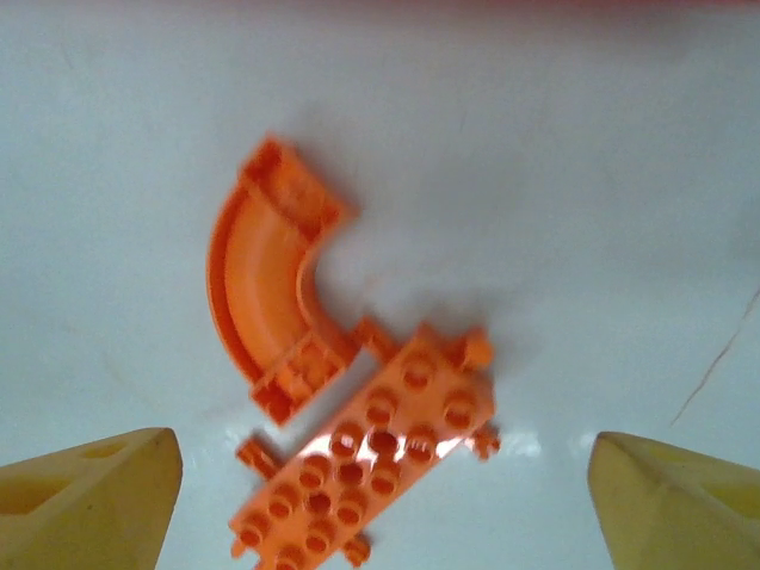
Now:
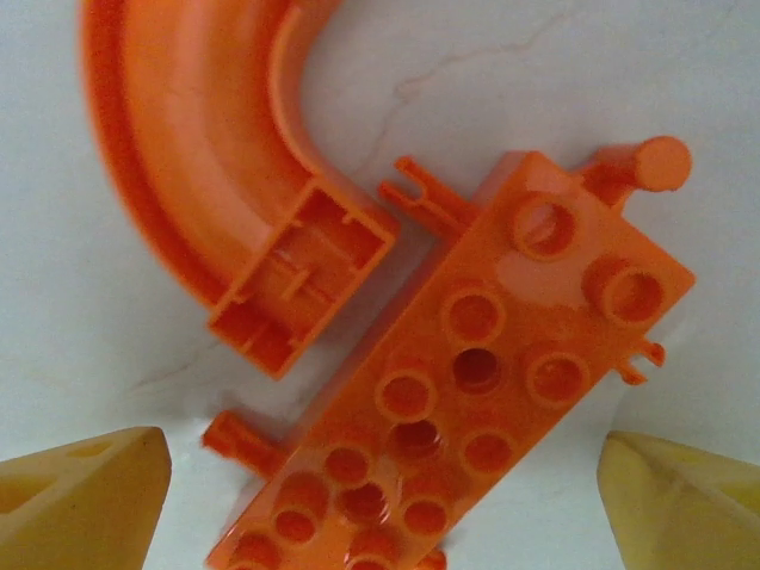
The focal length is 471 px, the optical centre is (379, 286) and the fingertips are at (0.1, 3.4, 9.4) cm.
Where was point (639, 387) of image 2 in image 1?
[483, 463]
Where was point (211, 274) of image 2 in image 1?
[254, 366]
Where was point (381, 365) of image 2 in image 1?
[334, 430]
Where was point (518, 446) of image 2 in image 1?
[398, 487]
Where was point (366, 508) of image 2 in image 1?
[320, 507]
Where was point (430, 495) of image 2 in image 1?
[351, 505]
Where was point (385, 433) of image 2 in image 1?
[333, 467]
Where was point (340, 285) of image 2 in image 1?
[319, 384]
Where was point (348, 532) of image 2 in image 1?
[308, 518]
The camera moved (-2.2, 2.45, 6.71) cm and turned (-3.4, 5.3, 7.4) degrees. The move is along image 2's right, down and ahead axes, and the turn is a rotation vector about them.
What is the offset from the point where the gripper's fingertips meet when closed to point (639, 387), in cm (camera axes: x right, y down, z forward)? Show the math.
Same point in image 1: (483, 463)
Lens distortion: small
Corrected for the turn = (483, 463) rotated by (3.4, -5.3, -7.4) degrees = (456, 418)
Shift in x = 456 - 639 = -183 px
Pixels from centre = 456 - 379 = 77 px
Depth = (focal length · move right - pixels from centre · move ahead) / shift = (471 · (-2.2) - 77 · 6.71) / (-183) = (-1036.2 - 516.67) / (-183) = -1552.87 / (-183) = 8.5 cm
Right of the camera = (x - centre x) · depth / focal length = (639 - 379) · 8.5 / 471 = 4.7 cm
Down from the camera = (y - centre y) · depth / focal length = (387 - 286) · 8.5 / 471 = 1.8 cm
From the fingertips = (right, down, depth) - fingertips = (4.7, 1.8, 8.5) - (0.1, 3.4, 9.4) = (4.6, -1.6, -0.9) cm
Between the fingers? maybe
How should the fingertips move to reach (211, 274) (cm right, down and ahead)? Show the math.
Same point in image 1: (254, 366)
Lens distortion: small
Corrected for the turn = (254, 366) rotated by (3.4, -5.3, -7.4) degrees = (218, 358)
Shift in y = 358 - 274 = 84 px
Pixels from centre = 358 - 286 = 72 px
Depth = (focal length · move down - pixels from centre · move ahead) / shift = (471 · 2.45 - 72 · 6.71) / 84 = (1153.95 - 483.12) / 84 = 670.83 / 84 = 8.0 cm
Right of the camera = (x - centre x) · depth / focal length = (211 - 379) · 8.0 / 471 = -2.9 cm
Down from the camera = (y - centre y) · depth / focal length = (274 - 286) · 8.0 / 471 = -0.2 cm
From the fingertips = (right, down, depth) - fingertips = (-2.9, -0.2, 8.0) - (0.1, 3.4, 9.4) = (-3.0, -3.6, -1.4) cm
Between the fingers? no
